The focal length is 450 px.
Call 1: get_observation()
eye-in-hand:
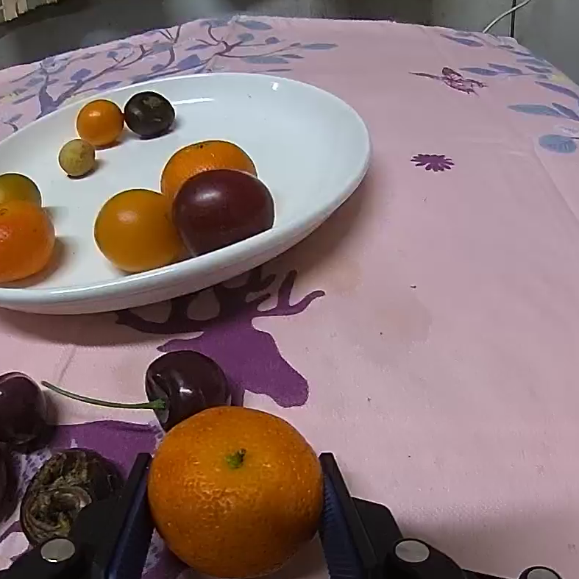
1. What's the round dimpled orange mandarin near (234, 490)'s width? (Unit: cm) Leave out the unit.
4.2
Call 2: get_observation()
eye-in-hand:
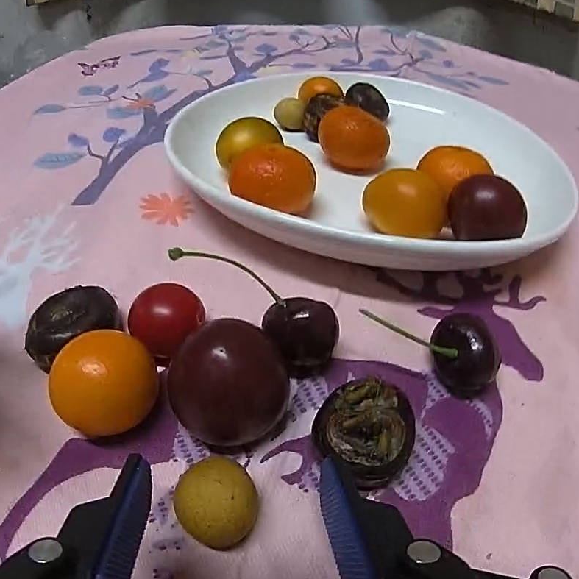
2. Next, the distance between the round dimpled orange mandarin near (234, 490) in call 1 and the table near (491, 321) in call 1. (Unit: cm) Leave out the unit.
12.8
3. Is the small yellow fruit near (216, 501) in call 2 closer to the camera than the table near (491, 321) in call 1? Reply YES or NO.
YES
